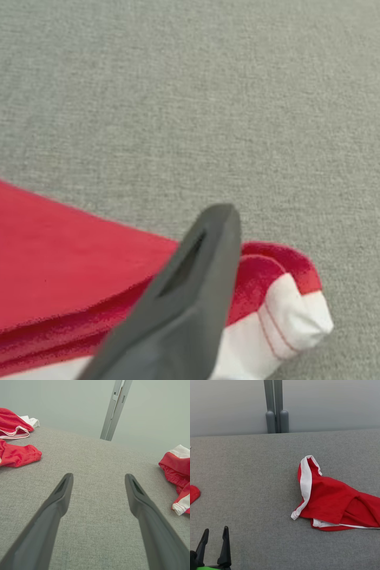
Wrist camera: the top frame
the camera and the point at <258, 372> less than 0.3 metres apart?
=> yes
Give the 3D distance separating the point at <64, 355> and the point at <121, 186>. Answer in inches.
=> about 3.1 inches
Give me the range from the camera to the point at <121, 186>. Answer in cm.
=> about 23.1 centimetres
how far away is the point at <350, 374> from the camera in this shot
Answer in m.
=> about 0.186 metres
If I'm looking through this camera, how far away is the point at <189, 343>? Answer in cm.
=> about 8.5 centimetres
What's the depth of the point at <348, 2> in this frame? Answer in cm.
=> about 40.1 centimetres
